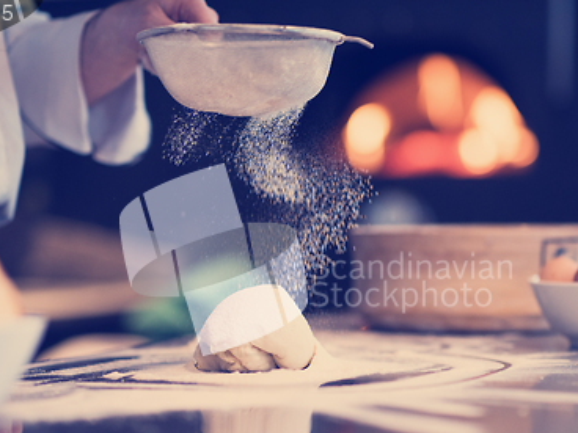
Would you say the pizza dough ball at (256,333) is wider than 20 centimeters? no
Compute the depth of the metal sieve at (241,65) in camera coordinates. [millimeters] 970 millimeters
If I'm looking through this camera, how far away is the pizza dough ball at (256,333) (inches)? 41.1 inches
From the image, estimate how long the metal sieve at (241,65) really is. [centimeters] 19.9 centimeters
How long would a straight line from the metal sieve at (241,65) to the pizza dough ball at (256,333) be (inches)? 10.1 inches
